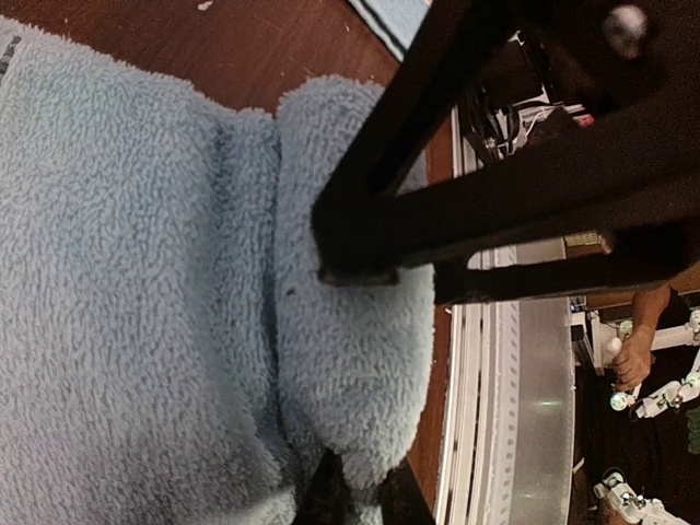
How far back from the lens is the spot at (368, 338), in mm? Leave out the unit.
80

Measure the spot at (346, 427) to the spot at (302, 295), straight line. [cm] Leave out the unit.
3.1

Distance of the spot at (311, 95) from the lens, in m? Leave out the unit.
0.082

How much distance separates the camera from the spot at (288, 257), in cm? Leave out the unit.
8.0

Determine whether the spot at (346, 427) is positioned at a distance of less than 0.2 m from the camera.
Yep.

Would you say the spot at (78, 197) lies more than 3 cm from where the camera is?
Yep.

